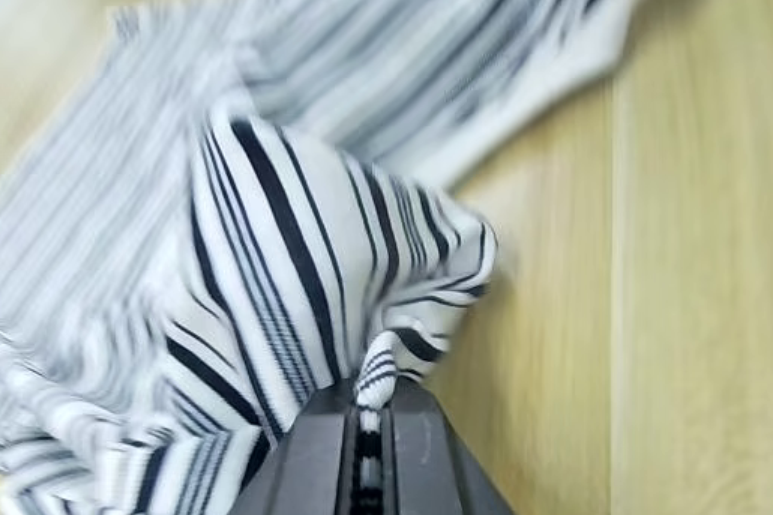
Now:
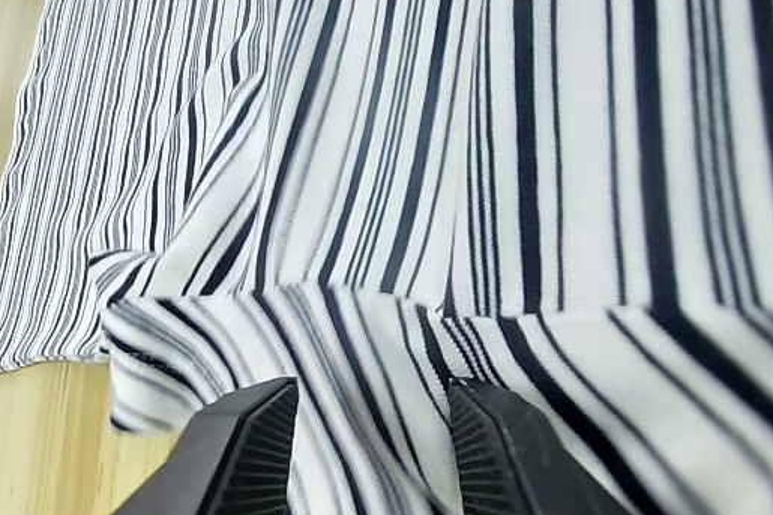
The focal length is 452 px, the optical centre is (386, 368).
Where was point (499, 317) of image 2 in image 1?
moved
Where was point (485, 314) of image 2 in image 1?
moved
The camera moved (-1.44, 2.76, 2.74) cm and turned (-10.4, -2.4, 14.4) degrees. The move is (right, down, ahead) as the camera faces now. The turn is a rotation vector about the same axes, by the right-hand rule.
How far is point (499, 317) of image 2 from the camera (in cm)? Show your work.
In image 1: it moved, so can't triangulate
Estimated depth ≈ 10.1 cm
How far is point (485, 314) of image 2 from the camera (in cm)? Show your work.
In image 1: it moved, so can't triangulate
Estimated depth ≈ 10.3 cm
